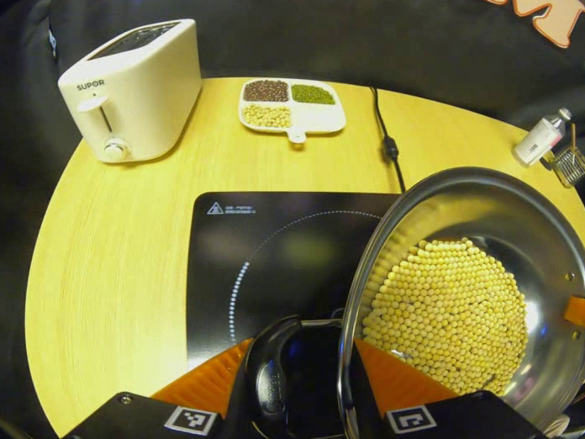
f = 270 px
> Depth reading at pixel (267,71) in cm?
42.7
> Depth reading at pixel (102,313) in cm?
20.8
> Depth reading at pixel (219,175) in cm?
31.0
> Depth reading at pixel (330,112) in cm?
38.3
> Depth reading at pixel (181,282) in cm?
23.9
